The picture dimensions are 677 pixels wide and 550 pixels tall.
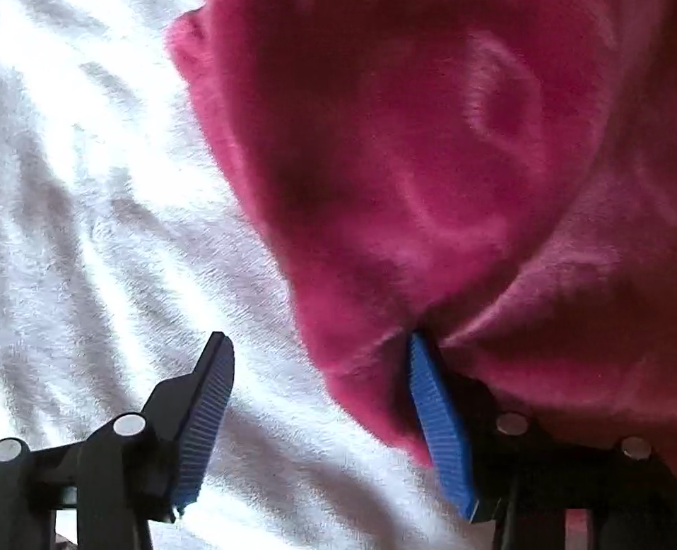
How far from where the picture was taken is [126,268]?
0.16 m

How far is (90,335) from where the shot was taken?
16.9 centimetres

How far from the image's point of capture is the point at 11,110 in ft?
0.57

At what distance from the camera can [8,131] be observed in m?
0.17

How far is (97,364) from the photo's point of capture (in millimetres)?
169

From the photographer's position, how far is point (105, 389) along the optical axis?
0.17 meters

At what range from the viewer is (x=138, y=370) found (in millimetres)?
164
